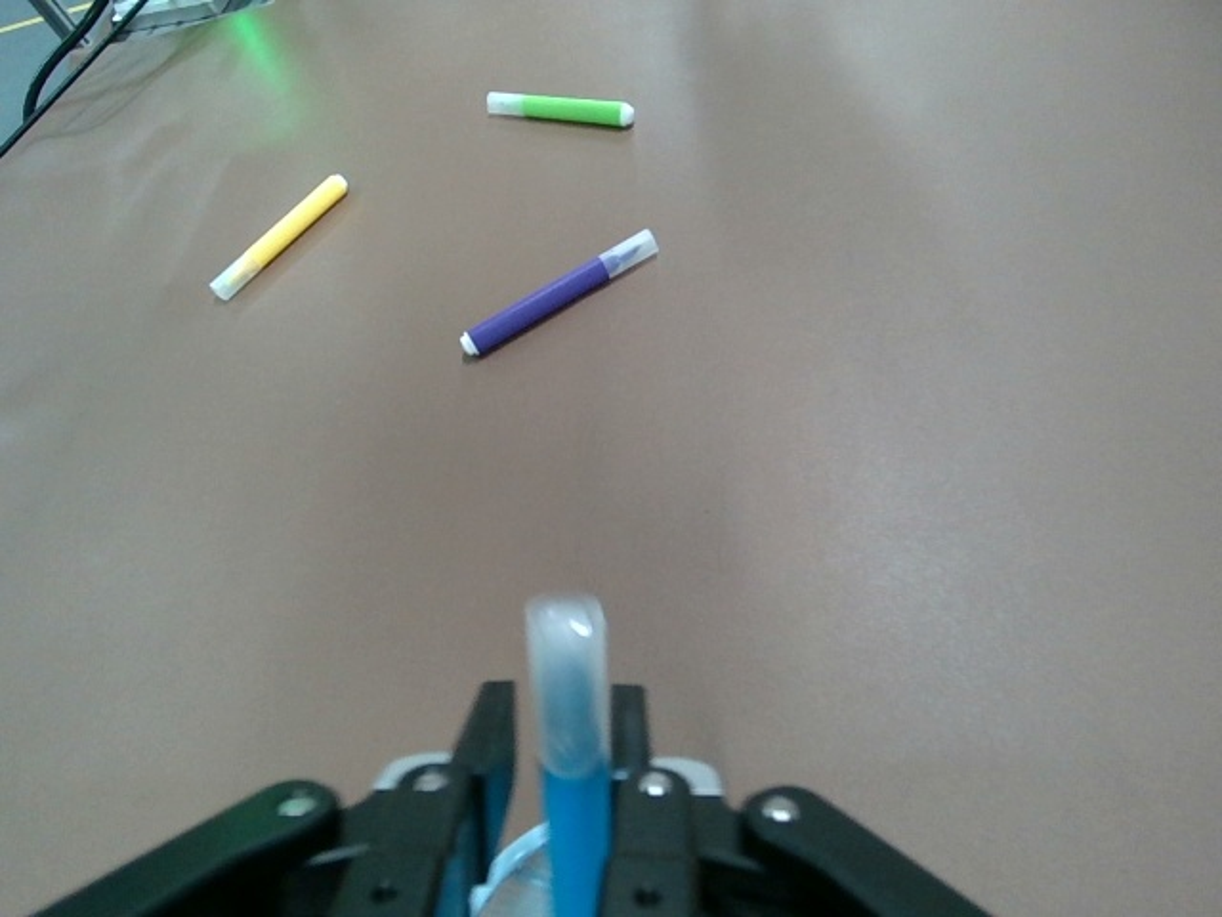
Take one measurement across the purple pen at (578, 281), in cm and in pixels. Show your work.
True size: about 13.3 cm
Endpoints: (465, 348), (654, 237)
Size in pixels = sqrt((654 - 465)^2 + (348 - 237)^2) = 219 px
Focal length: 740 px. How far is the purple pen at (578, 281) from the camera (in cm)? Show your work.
Distance from the camera = focal length * true size / size in pixels = 740 * 13.3 / 219 = 44.9 cm
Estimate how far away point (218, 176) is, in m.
0.640
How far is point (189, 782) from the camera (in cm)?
33.3
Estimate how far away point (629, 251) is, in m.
0.446
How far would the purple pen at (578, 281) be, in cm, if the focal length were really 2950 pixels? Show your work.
Distance from the camera = focal length * true size / size in pixels = 2950 * 13.3 / 219 = 179.2 cm
